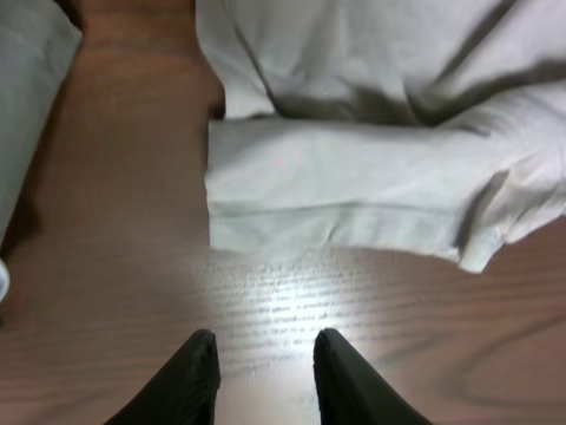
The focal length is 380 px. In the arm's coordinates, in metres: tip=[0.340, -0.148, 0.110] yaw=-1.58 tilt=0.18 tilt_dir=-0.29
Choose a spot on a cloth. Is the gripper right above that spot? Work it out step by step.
Cloth: pixel (430, 128)
Where the gripper would land: (254, 212)
Offset right in the picture ≈ 0.093 m
Offset up in the picture ≈ 0.047 m
Picture right, in the arm's axes = (cos(yaw), sin(yaw)) = (cos(-1.58), sin(-1.58)) = (-0.009, -1.000)
Picture up, in the arm's axes = (-sin(yaw), cos(yaw)) = (1.000, -0.009)
Move = offset right · picture right + offset up · picture up = 0.093 · (-0.009, -1.000) + 0.047 · (1.000, -0.009) = (0.046, -0.093) m
New position = tip + move = (0.340, -0.148) + (0.046, -0.093) = (0.386, -0.241) m
Distance to move = √(0.046² + (-0.093)²) = 0.104 m
Lined up (within 0.02 m)? 0.104 ≥ 0.02, so no
